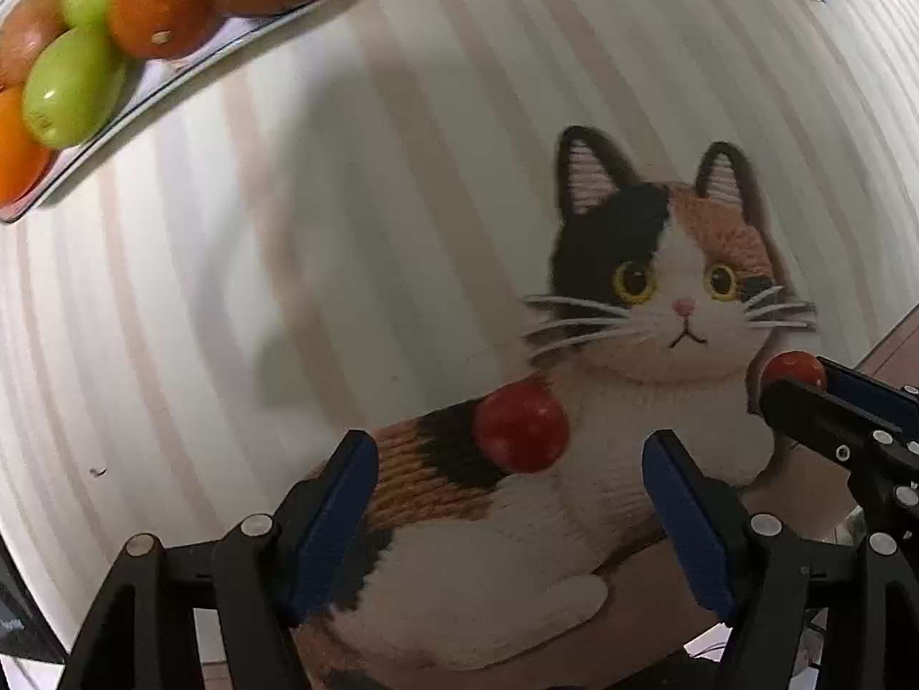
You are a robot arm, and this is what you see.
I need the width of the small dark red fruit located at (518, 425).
0.028 m
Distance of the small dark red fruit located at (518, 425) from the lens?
0.129 m
